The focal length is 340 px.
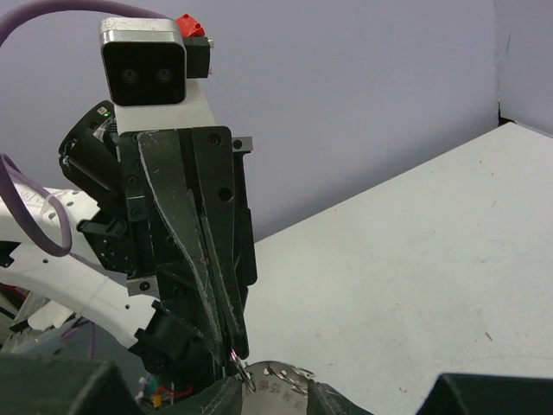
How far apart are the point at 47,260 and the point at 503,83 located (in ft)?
2.722

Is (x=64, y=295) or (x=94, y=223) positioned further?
(x=64, y=295)

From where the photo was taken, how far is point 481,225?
20.26 inches

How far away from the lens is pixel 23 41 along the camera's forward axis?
0.479m

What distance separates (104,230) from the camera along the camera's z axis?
32.0cm

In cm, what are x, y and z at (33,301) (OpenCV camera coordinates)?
(-59.1, 23.2, 82.2)

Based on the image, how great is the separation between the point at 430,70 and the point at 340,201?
1.027ft

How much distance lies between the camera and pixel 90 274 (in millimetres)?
445

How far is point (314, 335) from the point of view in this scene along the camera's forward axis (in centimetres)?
50.5

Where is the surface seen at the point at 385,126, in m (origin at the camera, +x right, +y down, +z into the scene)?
(0.227, -0.163, 0.692)

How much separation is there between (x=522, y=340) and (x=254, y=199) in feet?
1.664

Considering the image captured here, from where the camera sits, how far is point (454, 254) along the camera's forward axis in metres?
0.501

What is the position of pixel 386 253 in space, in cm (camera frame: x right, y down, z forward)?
(18.1, 7.7, 55.0)

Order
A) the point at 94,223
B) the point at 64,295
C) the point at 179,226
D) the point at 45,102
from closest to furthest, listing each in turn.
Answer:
the point at 179,226 < the point at 94,223 < the point at 64,295 < the point at 45,102

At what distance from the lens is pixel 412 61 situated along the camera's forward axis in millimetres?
633

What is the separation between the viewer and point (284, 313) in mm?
554

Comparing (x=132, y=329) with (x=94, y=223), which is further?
(x=132, y=329)

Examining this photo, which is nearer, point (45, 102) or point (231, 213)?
point (231, 213)

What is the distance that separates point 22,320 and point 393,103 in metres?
0.955

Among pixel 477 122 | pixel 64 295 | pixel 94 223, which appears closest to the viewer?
pixel 94 223

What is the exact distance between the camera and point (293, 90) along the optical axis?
0.626 meters

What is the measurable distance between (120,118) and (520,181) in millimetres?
593

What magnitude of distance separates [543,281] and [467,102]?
16.10 inches
